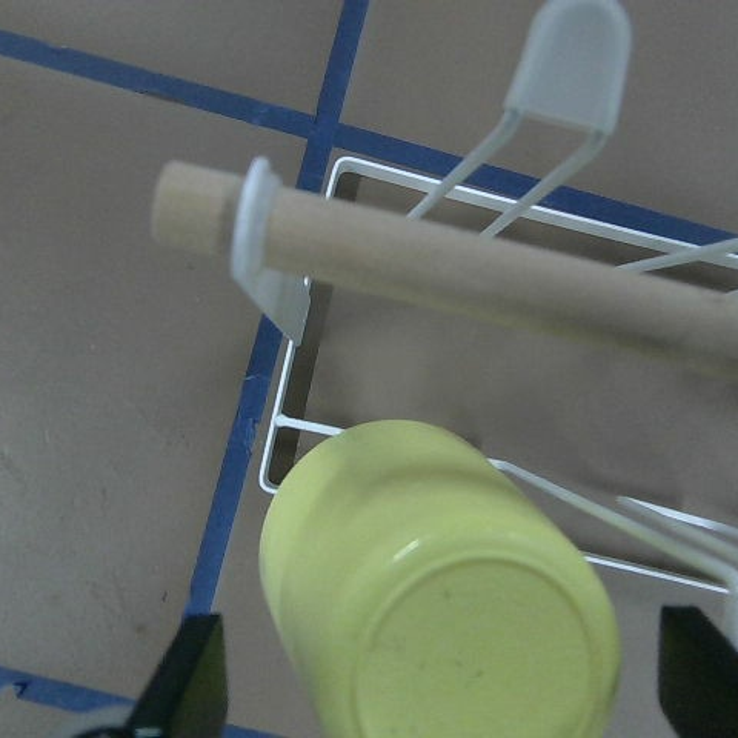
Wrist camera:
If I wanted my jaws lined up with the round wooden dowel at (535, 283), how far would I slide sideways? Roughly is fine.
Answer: Estimate: 1 cm to the right.
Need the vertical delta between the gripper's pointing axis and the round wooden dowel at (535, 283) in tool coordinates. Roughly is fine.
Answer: About 8 cm up.
